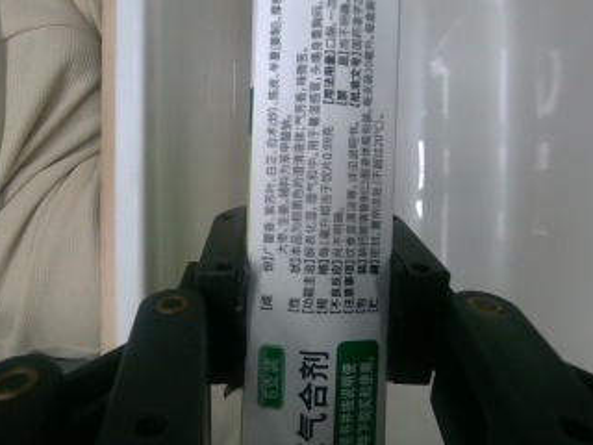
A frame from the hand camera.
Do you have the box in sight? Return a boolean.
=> true
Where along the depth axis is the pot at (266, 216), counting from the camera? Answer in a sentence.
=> This image doesn't seem to have a pot in it.
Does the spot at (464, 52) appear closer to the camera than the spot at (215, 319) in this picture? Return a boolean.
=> false
